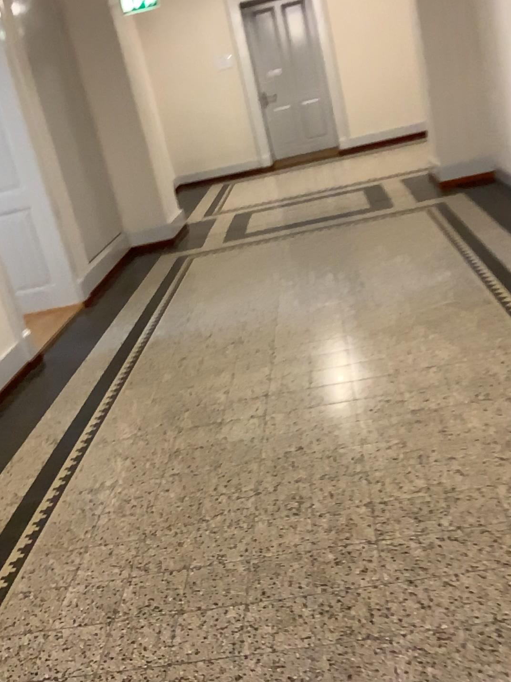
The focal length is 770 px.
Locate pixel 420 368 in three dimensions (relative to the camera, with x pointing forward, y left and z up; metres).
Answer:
(3.48, -0.74, -0.12)

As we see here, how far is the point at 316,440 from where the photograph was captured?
3.08 meters

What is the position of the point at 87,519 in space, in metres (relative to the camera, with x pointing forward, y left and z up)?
(2.90, 0.63, -0.66)

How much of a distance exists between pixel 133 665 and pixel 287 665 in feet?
1.42

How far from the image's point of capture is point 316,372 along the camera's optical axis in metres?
3.71

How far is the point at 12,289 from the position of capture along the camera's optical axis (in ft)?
16.1

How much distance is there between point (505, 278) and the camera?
4343 mm

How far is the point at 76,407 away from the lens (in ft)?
13.0

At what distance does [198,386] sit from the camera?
3862mm

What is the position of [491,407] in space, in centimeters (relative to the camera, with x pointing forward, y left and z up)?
(299, -91, -26)

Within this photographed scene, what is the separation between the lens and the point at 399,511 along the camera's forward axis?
8.21ft

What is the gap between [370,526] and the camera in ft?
8.09

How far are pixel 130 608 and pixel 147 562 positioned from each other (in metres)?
0.22

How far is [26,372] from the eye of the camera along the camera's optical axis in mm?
4664

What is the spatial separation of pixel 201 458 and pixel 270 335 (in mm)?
1300
